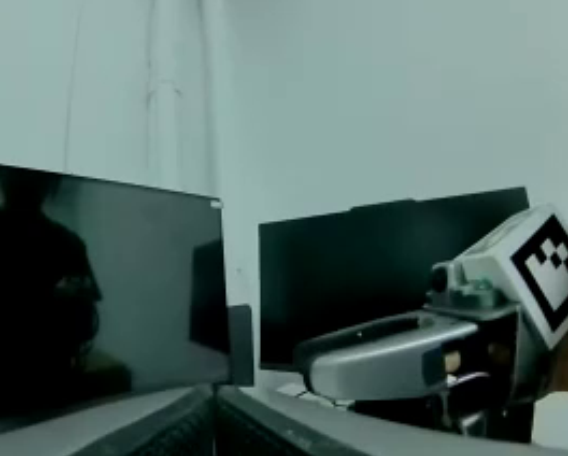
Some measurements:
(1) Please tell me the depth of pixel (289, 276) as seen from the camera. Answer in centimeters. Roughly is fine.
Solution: 68 centimeters, roughly.
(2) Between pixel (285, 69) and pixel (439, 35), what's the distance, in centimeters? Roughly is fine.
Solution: About 49 centimeters.
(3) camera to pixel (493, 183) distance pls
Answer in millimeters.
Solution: About 756 millimeters.
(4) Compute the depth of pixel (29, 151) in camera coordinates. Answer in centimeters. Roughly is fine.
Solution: Estimated at 50 centimeters.
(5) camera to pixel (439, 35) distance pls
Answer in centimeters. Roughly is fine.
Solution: Estimated at 83 centimeters.
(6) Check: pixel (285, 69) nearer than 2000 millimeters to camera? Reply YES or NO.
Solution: YES
